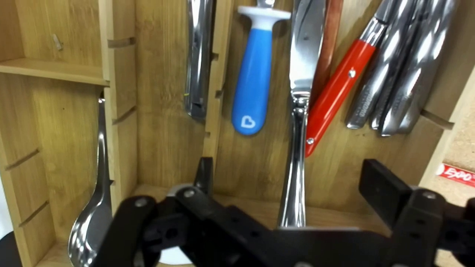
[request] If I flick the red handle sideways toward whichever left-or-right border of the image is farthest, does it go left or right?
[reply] left
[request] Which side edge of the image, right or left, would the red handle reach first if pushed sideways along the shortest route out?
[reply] right
